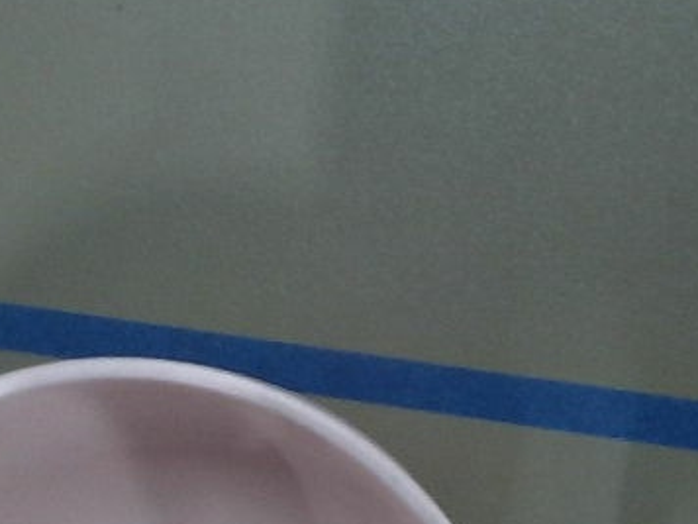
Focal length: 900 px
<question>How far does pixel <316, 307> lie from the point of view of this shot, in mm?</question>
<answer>189mm from the camera.</answer>
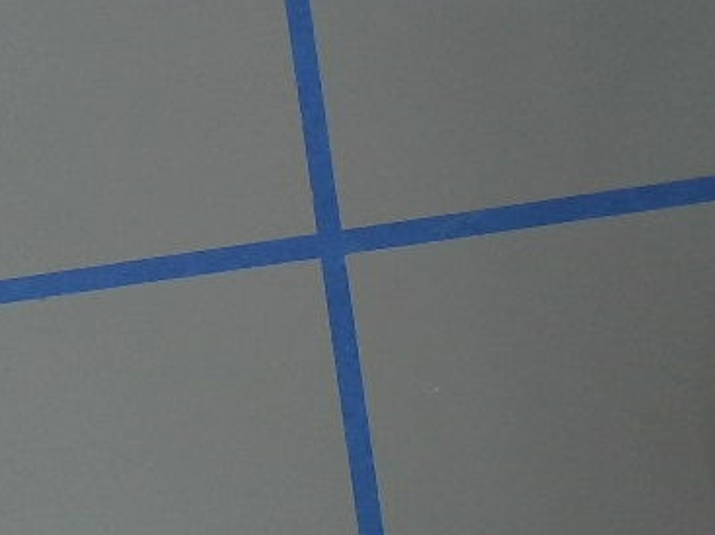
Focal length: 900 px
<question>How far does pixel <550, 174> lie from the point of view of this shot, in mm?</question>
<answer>371mm from the camera.</answer>
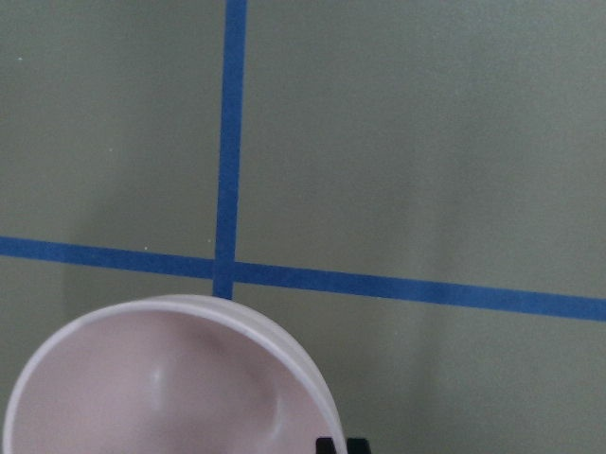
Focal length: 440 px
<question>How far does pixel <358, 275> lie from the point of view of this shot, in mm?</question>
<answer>201mm from the camera.</answer>
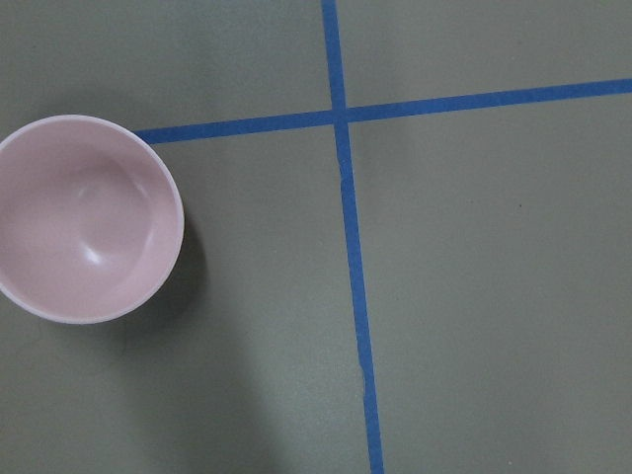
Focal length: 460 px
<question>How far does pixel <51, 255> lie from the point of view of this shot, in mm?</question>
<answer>305mm from the camera.</answer>
